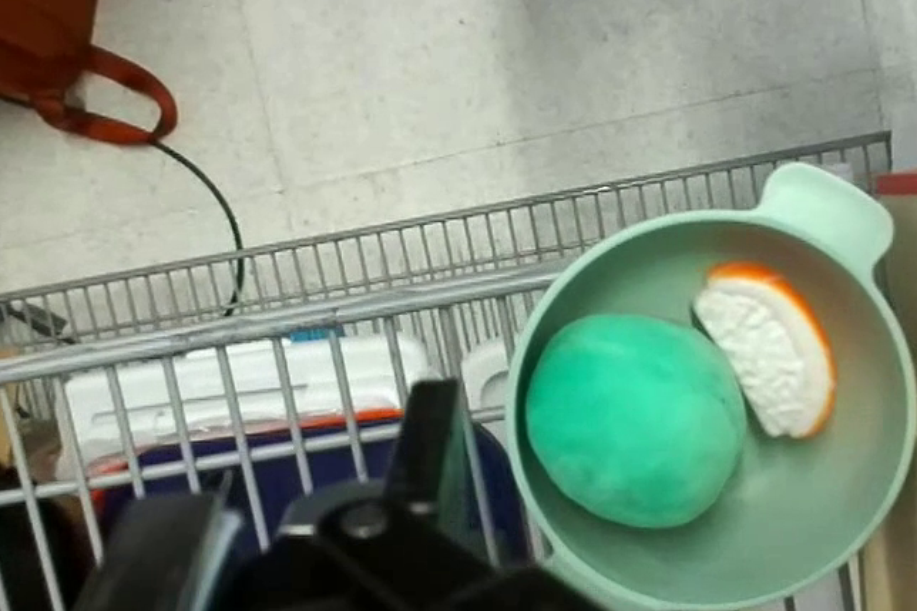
| the mint-green plush ball span across | 6.4 cm |
| 3D dist the toy orange slice seen at (x=771, y=348) to the pale green bowl seen at (x=849, y=534) | 5.9 cm |
